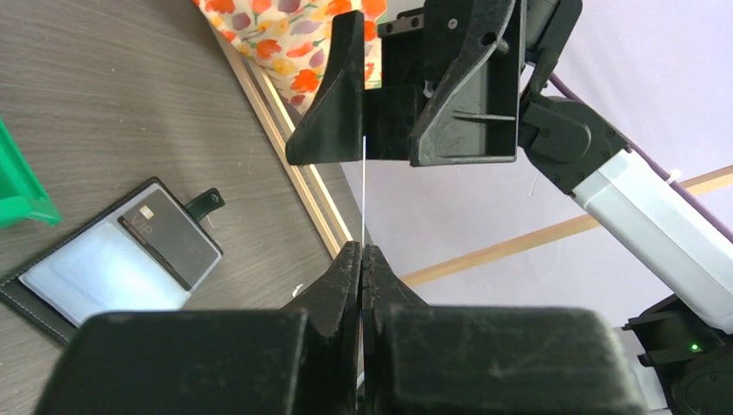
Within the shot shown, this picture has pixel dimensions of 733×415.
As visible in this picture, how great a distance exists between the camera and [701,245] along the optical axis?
11.06 inches

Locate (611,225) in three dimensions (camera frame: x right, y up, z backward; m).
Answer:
(0.195, -0.012, -0.295)

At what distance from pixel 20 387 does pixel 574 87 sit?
0.737 m

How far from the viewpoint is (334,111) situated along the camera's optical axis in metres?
0.230

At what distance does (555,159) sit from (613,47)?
1.482 feet

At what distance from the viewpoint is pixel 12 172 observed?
22.5cm

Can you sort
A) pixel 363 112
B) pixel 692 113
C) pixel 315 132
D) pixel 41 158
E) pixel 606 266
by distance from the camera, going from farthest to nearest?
pixel 606 266
pixel 692 113
pixel 41 158
pixel 363 112
pixel 315 132

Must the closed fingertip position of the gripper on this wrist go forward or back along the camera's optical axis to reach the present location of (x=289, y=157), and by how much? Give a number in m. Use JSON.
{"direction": "forward", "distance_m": 0.055}

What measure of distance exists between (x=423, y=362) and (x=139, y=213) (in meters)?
0.350

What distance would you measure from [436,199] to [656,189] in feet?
1.501

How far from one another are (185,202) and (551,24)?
36.3 cm

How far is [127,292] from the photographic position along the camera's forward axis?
28.9cm

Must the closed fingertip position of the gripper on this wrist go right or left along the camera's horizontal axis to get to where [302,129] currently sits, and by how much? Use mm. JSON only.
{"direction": "left", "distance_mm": 33}

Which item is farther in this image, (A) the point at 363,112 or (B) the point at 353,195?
(B) the point at 353,195

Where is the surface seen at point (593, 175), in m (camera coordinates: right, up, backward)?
(0.172, 0.026, -0.281)

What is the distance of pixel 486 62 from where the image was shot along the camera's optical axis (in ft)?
0.652

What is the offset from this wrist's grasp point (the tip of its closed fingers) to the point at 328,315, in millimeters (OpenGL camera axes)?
(-6, -5, 69)

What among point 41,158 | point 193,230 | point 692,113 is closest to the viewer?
point 41,158

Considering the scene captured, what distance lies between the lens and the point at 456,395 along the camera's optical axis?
1.17 inches

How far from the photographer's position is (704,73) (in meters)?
0.548

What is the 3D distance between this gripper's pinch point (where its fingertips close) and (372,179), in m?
0.621

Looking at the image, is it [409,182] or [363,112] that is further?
[409,182]

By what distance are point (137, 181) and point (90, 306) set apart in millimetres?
126

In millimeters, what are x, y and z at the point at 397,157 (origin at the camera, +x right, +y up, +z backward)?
(21, 35, -253)

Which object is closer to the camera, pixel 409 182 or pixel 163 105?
pixel 163 105

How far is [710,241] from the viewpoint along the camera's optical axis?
0.914 feet

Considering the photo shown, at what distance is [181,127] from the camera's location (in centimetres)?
41.7
